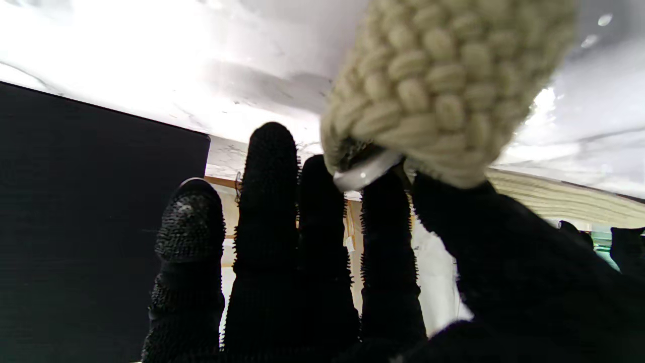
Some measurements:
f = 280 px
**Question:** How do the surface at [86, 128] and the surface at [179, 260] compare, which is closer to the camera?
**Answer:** the surface at [179, 260]

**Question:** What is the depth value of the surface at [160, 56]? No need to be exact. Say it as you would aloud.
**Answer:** four inches

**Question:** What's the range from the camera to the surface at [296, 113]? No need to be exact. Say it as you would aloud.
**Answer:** five inches

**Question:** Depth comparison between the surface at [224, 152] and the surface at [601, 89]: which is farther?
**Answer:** the surface at [224, 152]

